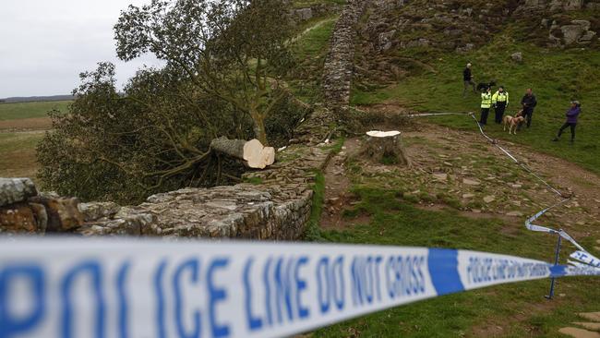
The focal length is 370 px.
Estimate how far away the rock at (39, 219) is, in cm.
367.8
